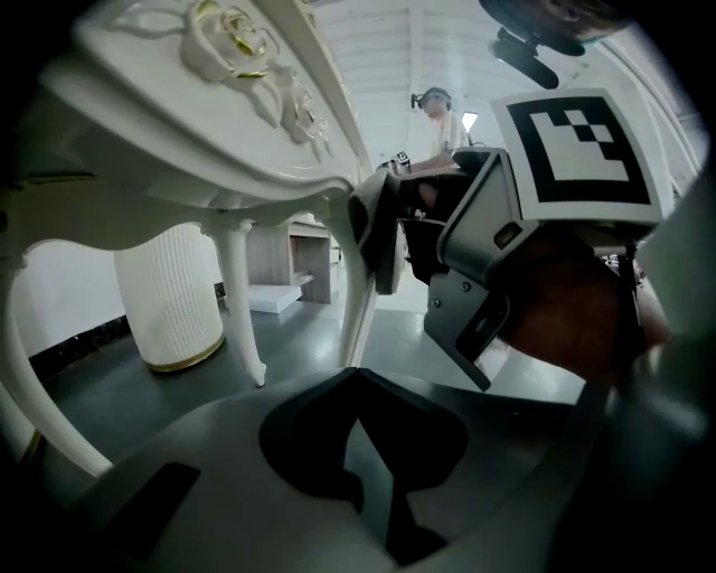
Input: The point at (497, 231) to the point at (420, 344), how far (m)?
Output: Straight line: 0.489 m.
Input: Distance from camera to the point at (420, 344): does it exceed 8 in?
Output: Yes
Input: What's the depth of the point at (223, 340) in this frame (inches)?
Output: The point at (223, 340) sits about 17.8 in away.
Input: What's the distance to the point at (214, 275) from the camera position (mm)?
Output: The point at (214, 275) sits about 812 mm away.
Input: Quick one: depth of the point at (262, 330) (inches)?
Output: 21.8 in from the camera.
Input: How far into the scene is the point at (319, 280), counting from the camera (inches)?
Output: It's about 62.0 in away.
